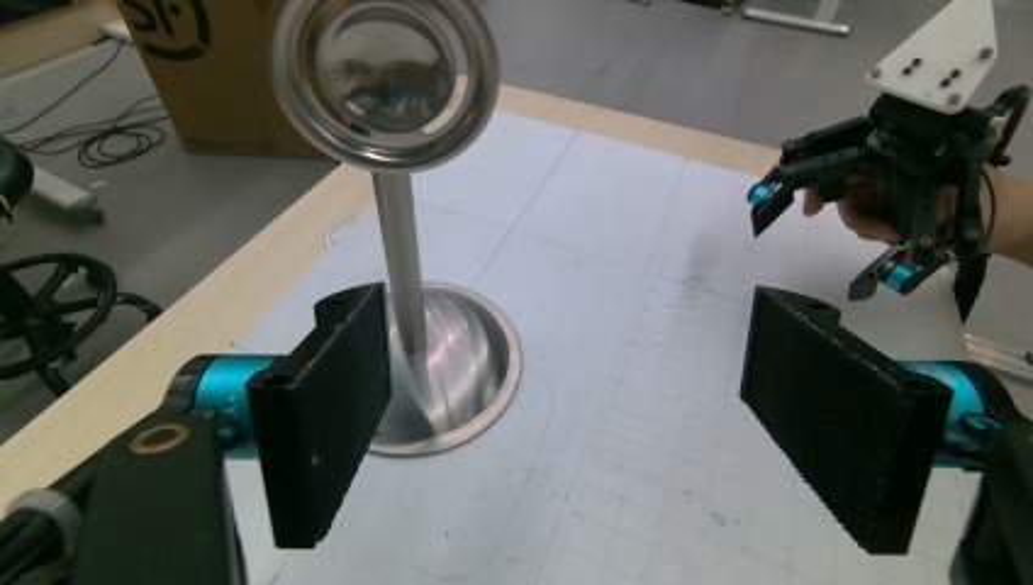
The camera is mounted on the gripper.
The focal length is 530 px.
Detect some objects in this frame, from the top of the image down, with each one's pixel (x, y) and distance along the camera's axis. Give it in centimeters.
1. brown cardboard box: [208, 59], 143.5 cm
2. black office chair: [49, 303], 104.7 cm

